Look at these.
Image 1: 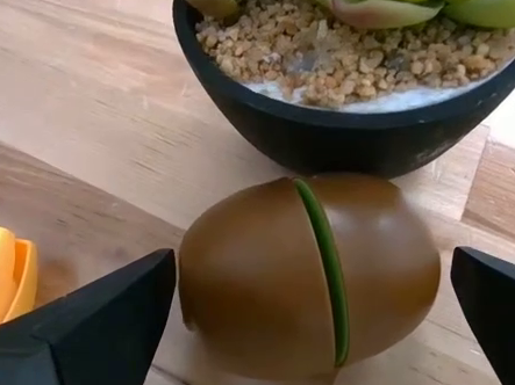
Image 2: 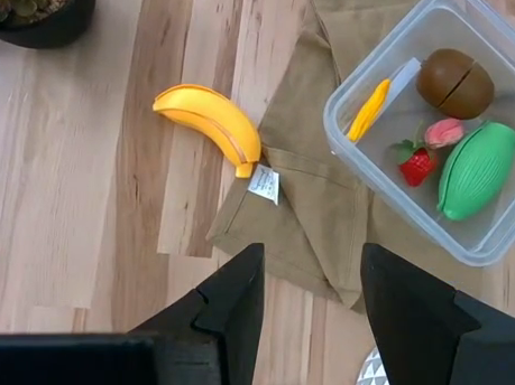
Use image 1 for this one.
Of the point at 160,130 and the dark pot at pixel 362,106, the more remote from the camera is the point at 160,130.
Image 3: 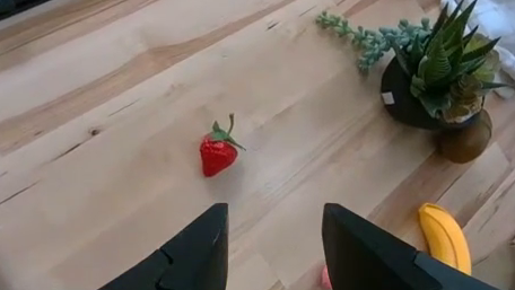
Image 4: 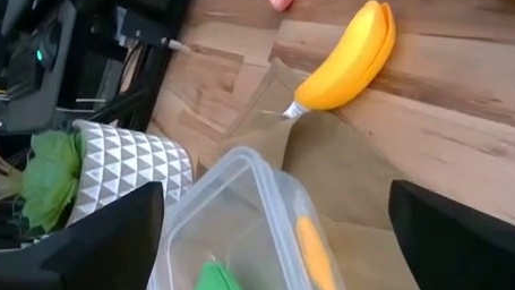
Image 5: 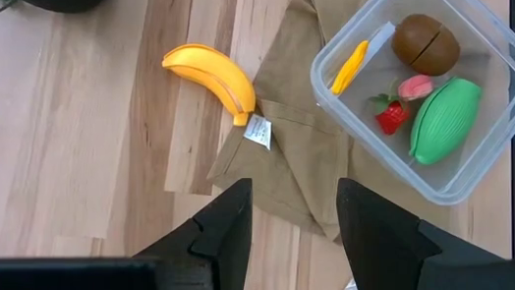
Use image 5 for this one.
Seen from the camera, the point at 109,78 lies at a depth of 310mm.
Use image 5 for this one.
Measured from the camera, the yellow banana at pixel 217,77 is 289mm away.
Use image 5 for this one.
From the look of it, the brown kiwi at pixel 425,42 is 292mm from the camera.
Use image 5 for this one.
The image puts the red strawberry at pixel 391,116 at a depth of 300mm.
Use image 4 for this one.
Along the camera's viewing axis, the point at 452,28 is 237mm out.
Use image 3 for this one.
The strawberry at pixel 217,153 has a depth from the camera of 302mm.
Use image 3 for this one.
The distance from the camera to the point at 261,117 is 349mm.
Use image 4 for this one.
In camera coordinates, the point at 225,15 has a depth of 445mm.
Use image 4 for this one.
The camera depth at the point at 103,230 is 73mm.
